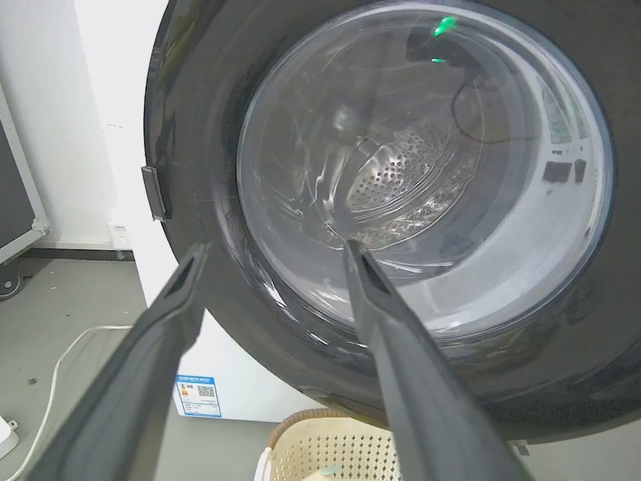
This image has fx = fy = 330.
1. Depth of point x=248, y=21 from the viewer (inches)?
10.6 inches
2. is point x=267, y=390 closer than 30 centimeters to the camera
No
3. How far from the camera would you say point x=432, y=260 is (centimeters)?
43.1 centimeters
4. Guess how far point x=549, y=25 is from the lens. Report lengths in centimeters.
28.0 centimeters
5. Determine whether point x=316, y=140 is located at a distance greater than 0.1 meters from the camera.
Yes
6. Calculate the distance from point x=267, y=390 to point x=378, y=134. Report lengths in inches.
16.4 inches
